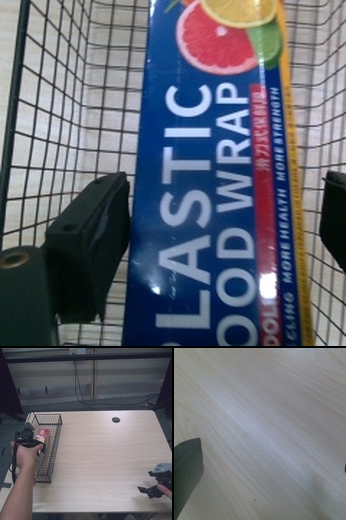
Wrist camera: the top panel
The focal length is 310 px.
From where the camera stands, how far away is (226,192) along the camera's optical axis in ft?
0.255

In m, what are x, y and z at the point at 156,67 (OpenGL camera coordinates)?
(-0.005, 0.030, -0.090)

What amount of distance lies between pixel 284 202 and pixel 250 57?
0.142ft

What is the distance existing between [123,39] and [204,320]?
0.573 ft

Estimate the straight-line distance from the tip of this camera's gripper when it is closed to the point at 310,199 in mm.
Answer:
106

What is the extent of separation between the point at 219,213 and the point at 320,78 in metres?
0.160

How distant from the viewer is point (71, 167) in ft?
0.636

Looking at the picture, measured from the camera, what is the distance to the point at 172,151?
82 mm

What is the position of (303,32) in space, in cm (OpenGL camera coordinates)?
(8.4, 9.0, -19.4)

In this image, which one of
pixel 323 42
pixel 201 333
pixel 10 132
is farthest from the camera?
pixel 323 42

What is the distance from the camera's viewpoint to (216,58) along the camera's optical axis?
0.293 ft

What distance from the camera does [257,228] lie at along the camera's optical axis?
7.5 centimetres

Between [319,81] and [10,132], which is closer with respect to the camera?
[10,132]

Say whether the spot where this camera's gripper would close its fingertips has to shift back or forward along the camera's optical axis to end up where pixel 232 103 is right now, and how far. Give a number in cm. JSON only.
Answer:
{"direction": "back", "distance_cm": 2.8}

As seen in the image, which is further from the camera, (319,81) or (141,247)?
(319,81)

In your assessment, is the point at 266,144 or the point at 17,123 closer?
the point at 266,144

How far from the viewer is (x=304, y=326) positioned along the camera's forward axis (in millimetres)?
68

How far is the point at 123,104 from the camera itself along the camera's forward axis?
194 millimetres

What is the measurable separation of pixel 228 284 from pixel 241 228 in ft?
0.044

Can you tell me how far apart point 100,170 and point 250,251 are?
137mm

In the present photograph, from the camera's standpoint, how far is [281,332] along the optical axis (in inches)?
2.67

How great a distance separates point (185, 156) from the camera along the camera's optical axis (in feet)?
0.268

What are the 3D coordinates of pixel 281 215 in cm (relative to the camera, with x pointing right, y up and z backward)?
(2.7, -1.0, -7.5)

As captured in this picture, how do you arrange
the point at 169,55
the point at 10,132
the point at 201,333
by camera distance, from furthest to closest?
the point at 10,132, the point at 169,55, the point at 201,333

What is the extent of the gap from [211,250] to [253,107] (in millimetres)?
40

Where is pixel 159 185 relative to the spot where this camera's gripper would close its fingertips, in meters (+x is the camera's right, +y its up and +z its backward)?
(-0.021, 0.004, 0.032)

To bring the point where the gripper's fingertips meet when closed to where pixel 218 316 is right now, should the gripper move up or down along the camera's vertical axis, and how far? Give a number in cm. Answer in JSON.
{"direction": "down", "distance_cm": 2.5}
